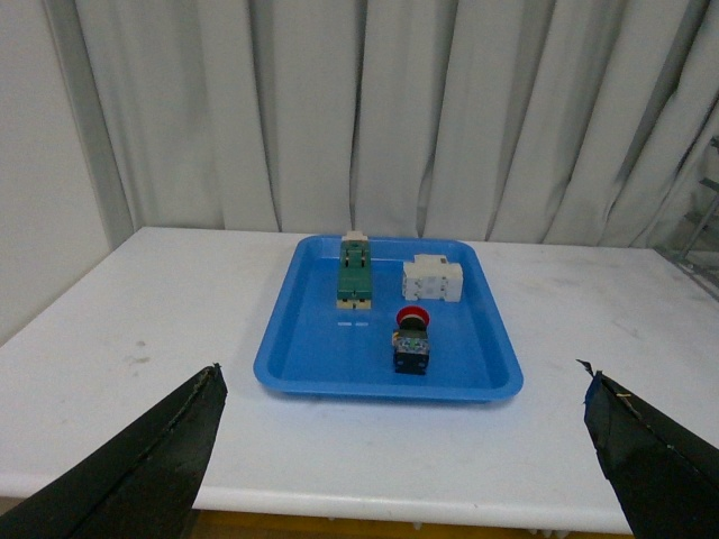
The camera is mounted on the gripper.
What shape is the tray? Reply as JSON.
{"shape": "rounded rectangle"}

Determine whether the spot at (412, 343) is positioned farther from the camera than point (246, 192). True or false?
false

Give the 3D distance separating the spot at (412, 343) and point (354, 285). No need to be exact.
130 millimeters

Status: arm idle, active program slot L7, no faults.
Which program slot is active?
Slot L7

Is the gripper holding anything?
No, the gripper isn't holding or touching anything.

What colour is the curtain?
The curtain is light grey.

